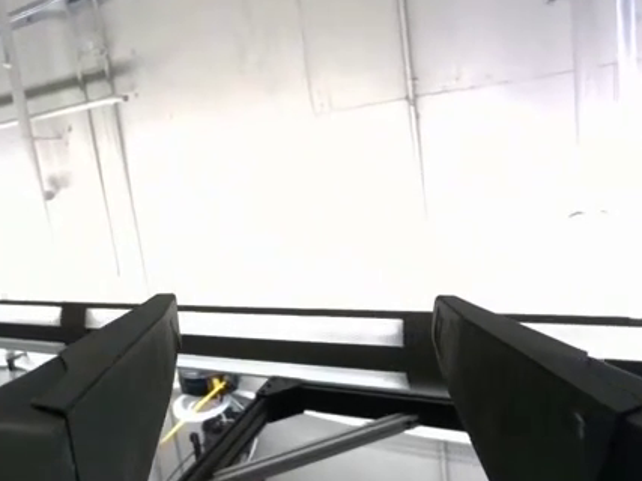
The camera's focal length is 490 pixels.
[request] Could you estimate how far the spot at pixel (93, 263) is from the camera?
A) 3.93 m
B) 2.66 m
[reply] B
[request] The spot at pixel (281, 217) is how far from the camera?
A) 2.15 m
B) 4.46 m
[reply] A
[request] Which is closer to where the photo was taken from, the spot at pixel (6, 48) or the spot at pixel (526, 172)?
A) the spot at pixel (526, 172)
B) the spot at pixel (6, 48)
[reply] A
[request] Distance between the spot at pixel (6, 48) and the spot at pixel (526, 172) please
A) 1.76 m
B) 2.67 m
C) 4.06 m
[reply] B
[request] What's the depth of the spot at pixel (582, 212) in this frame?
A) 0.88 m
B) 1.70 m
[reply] B
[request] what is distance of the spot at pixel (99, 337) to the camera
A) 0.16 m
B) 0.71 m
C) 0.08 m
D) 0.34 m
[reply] C
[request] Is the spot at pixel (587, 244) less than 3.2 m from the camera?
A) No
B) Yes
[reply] B
